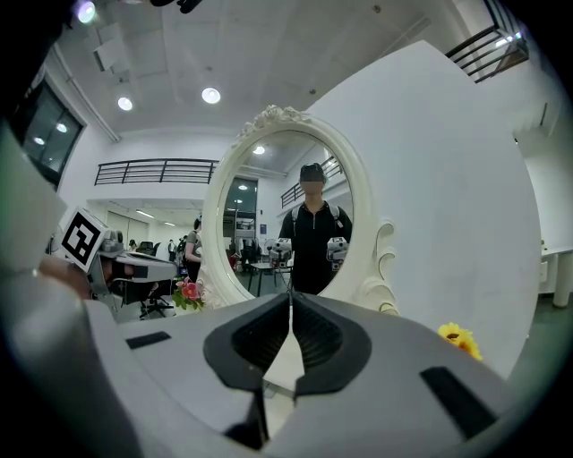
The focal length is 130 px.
Pixel (383, 266) is at a depth of 24 centimetres.
The vector from pixel (192, 122) to pixel (248, 152) has a length of 518 centimetres.
From the lens, pixel (190, 118) is about 311 centimetres away.
Of the two, pixel (205, 182) and pixel (233, 286), the one nearest the camera is pixel (233, 286).
Along the camera's viewing axis, pixel (192, 122) is 321 centimetres out.
Seen from the camera, pixel (176, 311) lies at a depth of 36 centimetres.
